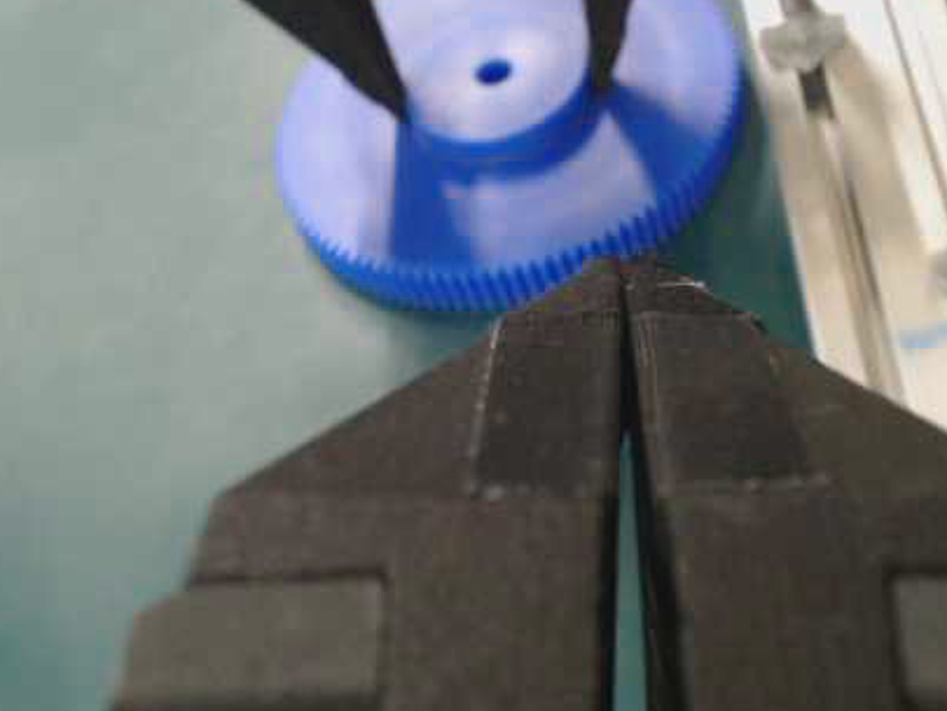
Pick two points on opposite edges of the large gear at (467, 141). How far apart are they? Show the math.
Actual size ≈ 14.3 cm
Endpoints: (293, 215), (733, 29)
Apparent size = √((733 − 293)² + (215 − 29)²) = 478 px
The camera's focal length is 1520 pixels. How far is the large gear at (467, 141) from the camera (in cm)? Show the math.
Distance from the camera = focal length × actual size / apparent size = 1520 × 14.3 / 478 = 45.5 cm
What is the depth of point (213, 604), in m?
0.08
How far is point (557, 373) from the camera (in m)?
0.12
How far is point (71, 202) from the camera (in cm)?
49.9
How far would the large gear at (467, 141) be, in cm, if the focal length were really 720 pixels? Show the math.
Distance from the camera = focal length × actual size / apparent size = 720 × 14.3 / 478 = 21.5 cm
